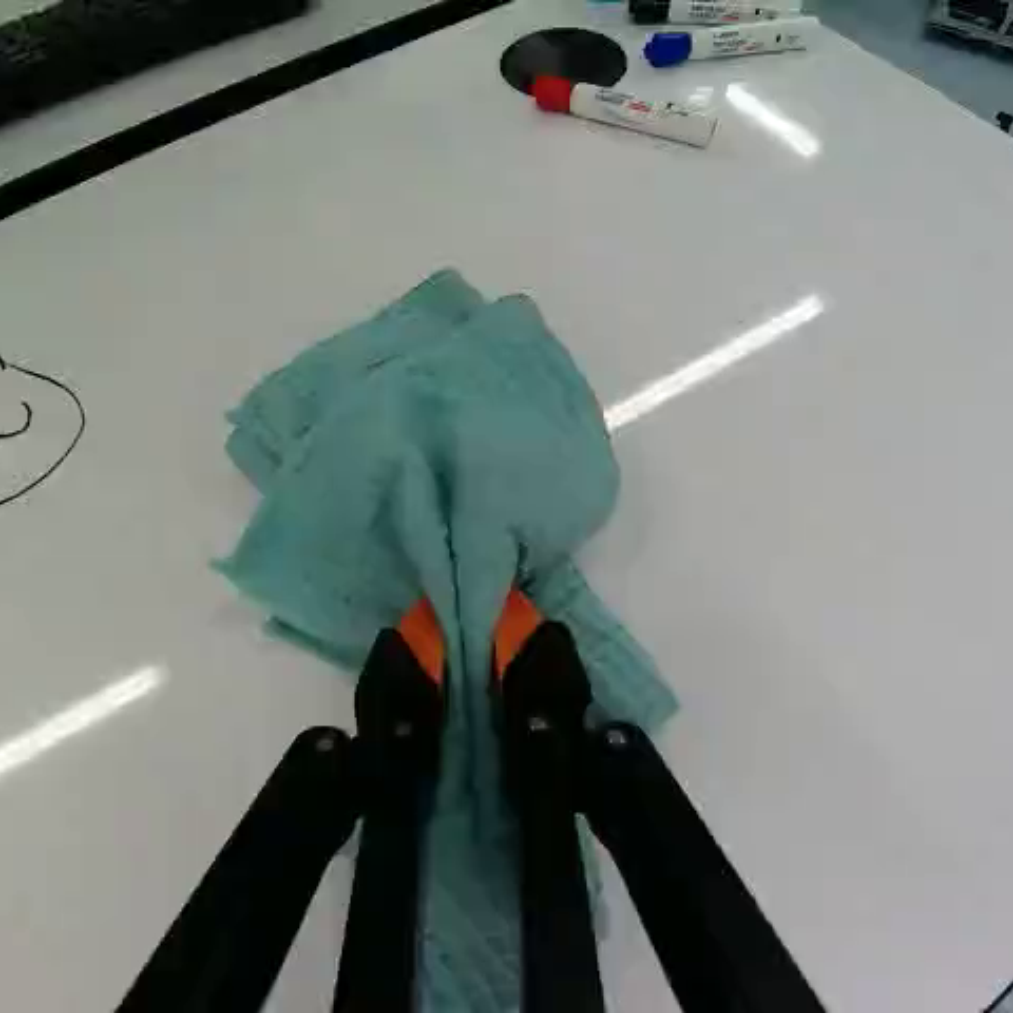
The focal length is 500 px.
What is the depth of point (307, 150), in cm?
33.5
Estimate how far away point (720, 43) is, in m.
0.34
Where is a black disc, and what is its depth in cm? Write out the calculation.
Position in the image: (575, 53)
Opposite edges: (500, 65), (624, 52)
Span in pixels = √((624 − 500)² + (65 − 52)²) = 125 px
Real span ≈ 8.9 cm
Depth = focal length × real span / span in pixels = 500 × 8.9 / 125 = 35.6 cm
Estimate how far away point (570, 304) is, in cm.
27.2
